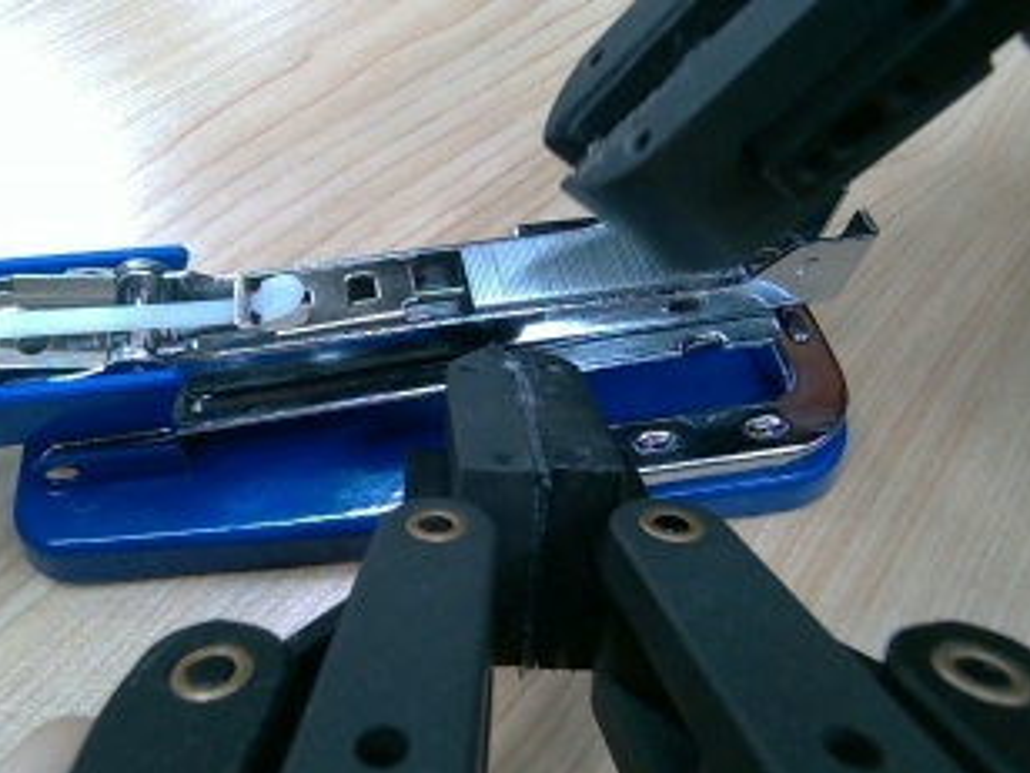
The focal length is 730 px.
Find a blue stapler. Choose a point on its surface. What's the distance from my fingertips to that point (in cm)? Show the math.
Where the fingertips would meet: at (499, 414), depth ~ 11.2 cm
Blue stapler: at (219, 403), depth ~ 10.4 cm
Ahead = object depth - fingertip depth = 10.4 - 11.2 = -0.8 cm
Right of the fingertips ~ -4.1 cm
Down from the fingertips ~ -0.2 cm
Straight-line distance = sqrt(ahead**2 + right**2 + down**2) = sqrt((-0.8)**2 + (-4.1)**2 + (-0.2)**2) = 4.2 cm
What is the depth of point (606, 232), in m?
0.104
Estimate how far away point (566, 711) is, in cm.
10.3
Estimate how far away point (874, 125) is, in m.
0.072
